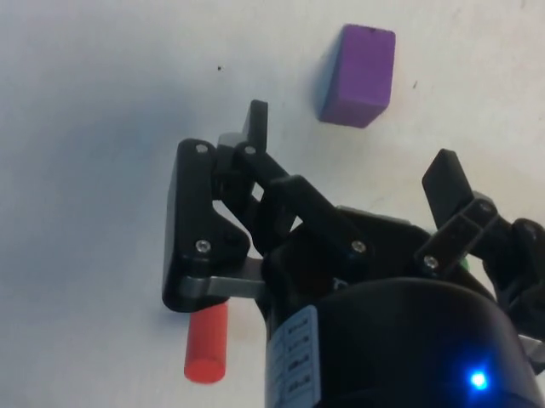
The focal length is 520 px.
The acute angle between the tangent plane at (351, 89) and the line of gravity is 49 deg.
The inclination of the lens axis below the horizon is 55 deg.
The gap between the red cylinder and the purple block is 167 mm.
